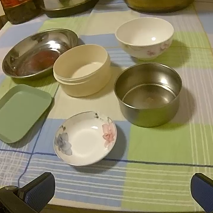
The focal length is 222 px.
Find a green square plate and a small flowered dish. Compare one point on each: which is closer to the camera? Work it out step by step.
Green square plate: pixel (18, 113), depth ~ 44.1 cm
Small flowered dish: pixel (85, 138), depth ~ 36.8 cm
Depths: 36.8 < 44.1
Closer to the camera: small flowered dish
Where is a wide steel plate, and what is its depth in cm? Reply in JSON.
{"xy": [39, 57], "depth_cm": 55.1}
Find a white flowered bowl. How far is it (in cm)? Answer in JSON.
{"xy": [145, 38], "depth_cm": 48.2}
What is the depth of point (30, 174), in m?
0.345
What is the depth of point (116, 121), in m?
0.385
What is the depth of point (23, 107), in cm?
44.9
